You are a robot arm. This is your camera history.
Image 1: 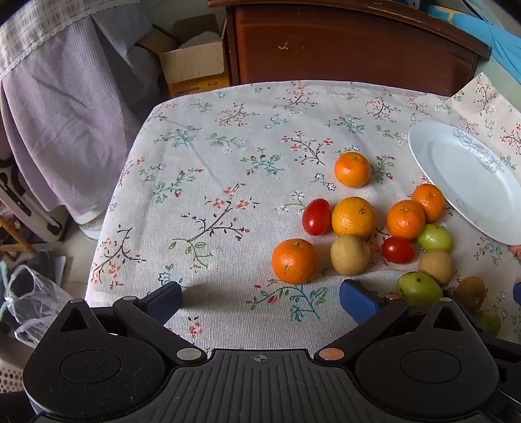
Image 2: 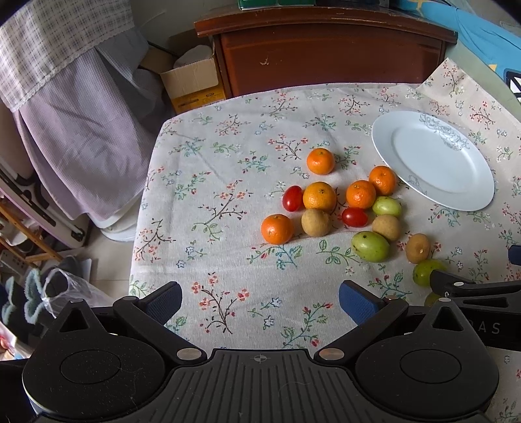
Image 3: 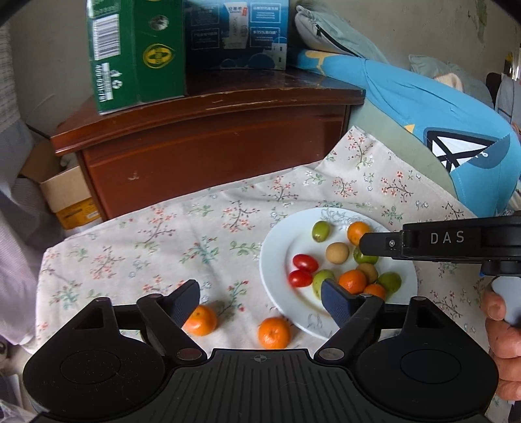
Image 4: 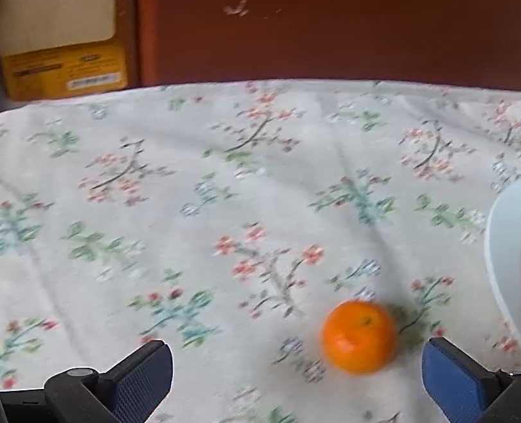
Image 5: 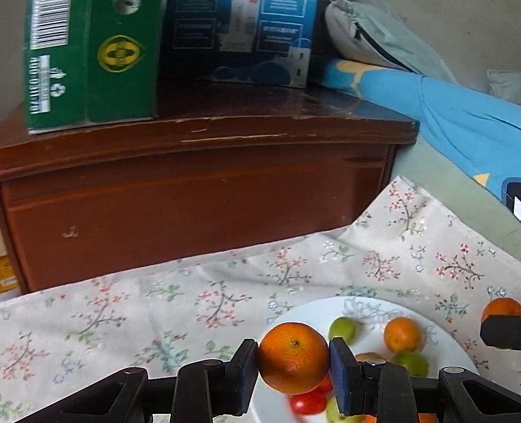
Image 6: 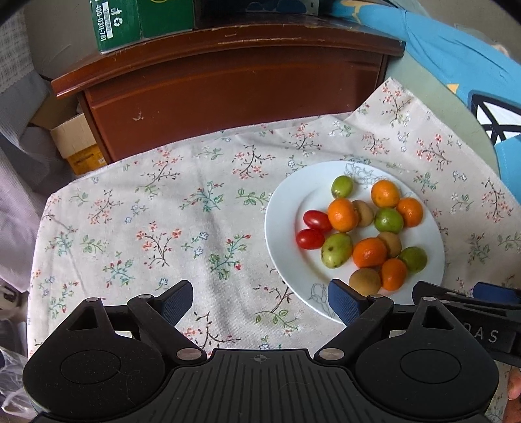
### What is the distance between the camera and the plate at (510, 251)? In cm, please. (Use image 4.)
Depth: 24.3 cm.

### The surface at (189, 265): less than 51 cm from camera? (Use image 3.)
Yes

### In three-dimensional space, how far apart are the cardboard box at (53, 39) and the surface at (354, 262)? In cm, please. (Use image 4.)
Looks like 34.1 cm.

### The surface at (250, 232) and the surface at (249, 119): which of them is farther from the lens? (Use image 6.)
The surface at (249, 119) is farther.

